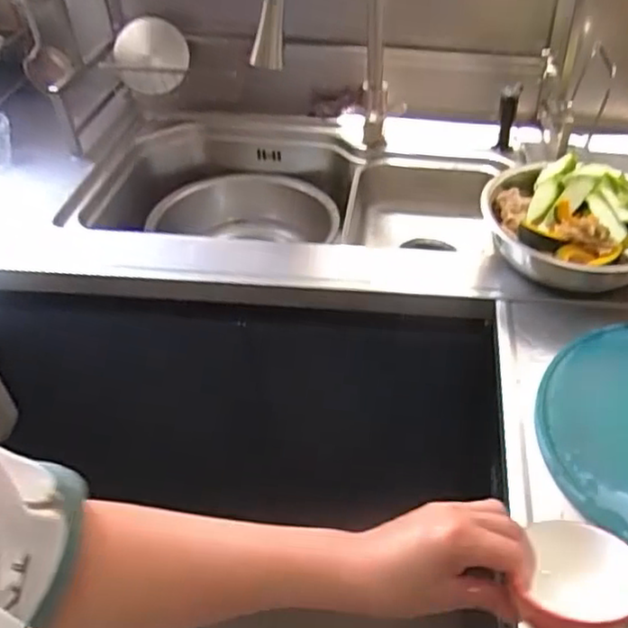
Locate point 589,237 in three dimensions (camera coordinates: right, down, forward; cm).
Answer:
(36.9, -10.2, 82.1)

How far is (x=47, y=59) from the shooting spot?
1.183 meters

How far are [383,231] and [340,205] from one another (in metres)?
0.099

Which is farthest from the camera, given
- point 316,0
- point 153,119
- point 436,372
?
point 153,119

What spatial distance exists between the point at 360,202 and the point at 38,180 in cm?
55.4

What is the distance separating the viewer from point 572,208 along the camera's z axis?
897 mm

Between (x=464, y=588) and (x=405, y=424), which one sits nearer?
(x=464, y=588)

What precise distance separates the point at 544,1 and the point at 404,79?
30.0 cm

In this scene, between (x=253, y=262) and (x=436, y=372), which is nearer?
(x=253, y=262)

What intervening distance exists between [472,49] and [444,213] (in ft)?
1.011

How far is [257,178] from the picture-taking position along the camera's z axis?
4.458 feet

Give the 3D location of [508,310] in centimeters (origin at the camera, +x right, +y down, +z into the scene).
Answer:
(27.2, -0.5, 86.7)

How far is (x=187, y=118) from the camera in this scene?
1378mm

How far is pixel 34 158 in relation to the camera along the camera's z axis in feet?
3.939

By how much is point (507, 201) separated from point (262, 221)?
0.564 m

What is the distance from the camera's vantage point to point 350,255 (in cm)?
95.9

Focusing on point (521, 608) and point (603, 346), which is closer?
point (521, 608)

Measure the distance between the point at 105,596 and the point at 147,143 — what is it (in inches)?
39.87

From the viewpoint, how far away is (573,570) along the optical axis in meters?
0.443

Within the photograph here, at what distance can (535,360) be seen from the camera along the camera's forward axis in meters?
0.799

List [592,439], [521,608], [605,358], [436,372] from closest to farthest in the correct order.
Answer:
1. [521,608]
2. [592,439]
3. [605,358]
4. [436,372]

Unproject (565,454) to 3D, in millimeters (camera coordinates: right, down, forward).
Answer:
(270, 150, 659)

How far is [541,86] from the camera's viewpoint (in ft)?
4.027
